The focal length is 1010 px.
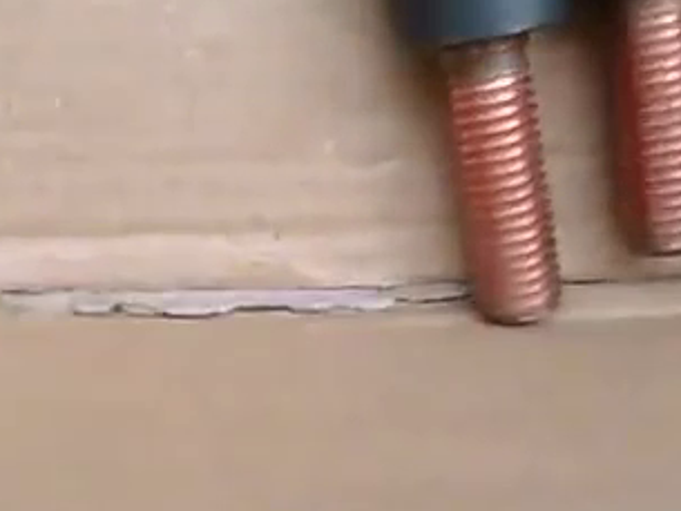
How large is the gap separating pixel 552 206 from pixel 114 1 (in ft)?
0.176

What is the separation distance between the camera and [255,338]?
0.106 metres

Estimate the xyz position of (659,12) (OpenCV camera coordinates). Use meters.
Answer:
(0.032, -0.024, 0.107)

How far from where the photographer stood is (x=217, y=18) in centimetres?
10.8

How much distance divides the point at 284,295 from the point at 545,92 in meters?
0.036

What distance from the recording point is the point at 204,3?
10.7cm

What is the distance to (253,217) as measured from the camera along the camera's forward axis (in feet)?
0.368

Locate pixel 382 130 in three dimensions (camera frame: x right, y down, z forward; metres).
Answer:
(0.005, -0.014, 0.112)

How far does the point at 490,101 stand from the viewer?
4.17 inches

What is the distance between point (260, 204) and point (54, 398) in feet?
0.111

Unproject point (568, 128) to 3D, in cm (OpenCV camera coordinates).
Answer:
(2.5, -1.4, 11.6)

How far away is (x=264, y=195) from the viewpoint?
112 mm

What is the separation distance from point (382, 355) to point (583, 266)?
0.097 feet

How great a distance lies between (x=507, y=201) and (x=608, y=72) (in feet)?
0.062

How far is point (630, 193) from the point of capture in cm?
11.3

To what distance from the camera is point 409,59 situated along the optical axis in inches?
4.38

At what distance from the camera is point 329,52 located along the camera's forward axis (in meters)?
0.110
